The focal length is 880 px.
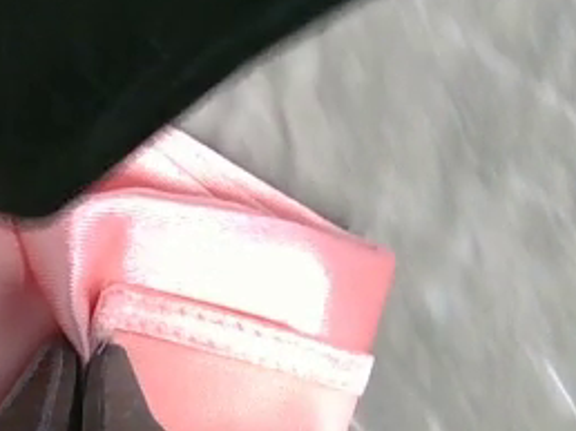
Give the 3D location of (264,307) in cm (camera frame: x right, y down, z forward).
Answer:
(-0.5, 1.7, 16.1)

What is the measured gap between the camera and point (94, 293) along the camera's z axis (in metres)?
0.14

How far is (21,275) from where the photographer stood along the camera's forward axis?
0.14 metres

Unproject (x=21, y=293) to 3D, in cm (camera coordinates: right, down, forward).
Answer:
(-4.3, 1.2, 13.5)

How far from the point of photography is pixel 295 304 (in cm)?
16.5

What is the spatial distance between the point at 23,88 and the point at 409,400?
0.16 m

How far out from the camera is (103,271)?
142mm

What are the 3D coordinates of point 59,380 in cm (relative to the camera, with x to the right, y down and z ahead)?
(-3.1, 2.2, 11.4)

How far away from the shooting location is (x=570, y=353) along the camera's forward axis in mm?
241

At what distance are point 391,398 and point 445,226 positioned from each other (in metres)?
0.04

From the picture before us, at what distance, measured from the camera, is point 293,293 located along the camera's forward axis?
165 millimetres

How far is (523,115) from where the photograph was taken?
22.2 centimetres

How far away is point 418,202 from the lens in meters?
0.20

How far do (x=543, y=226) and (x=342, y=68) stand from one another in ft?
0.24

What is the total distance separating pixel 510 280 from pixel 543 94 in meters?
0.04

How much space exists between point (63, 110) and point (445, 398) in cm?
16.7

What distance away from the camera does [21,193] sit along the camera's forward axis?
2.76 inches

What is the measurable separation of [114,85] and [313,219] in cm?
11.4
